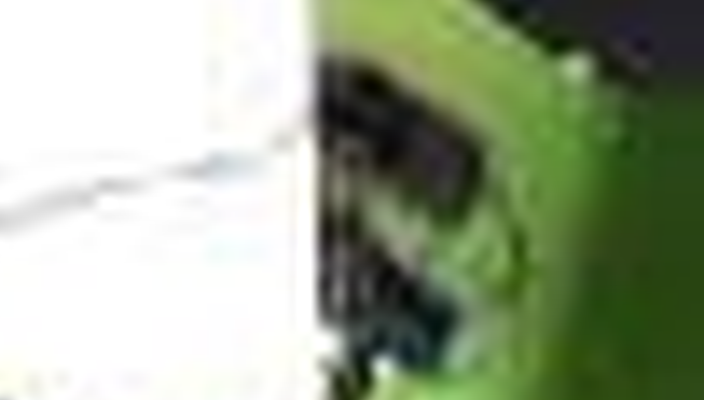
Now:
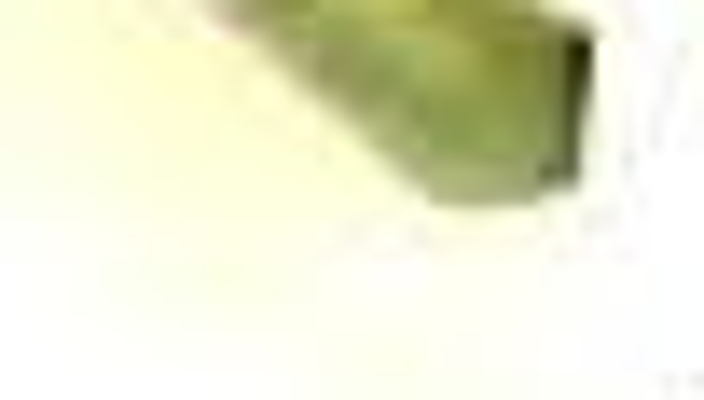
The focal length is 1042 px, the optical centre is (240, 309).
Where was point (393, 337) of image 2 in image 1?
out of view
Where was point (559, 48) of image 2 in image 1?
out of view
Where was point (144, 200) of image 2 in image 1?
out of view
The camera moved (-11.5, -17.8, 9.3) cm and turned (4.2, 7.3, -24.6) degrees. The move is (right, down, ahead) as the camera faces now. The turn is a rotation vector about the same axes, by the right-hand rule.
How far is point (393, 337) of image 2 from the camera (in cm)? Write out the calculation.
Match in image 1: out of view, so can't triangulate
Estimated depth: about 20.4 cm
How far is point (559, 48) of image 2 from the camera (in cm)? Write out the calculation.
Match in image 1: out of view, so can't triangulate
Estimated depth: about 16.3 cm
